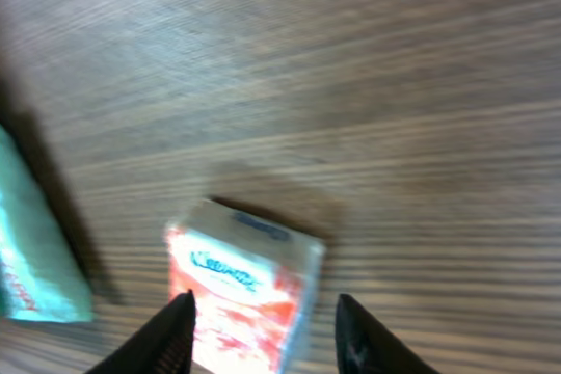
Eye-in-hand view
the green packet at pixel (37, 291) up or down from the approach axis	Down
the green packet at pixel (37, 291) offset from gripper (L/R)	Left 11.8 cm
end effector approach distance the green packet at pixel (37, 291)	6.3 cm
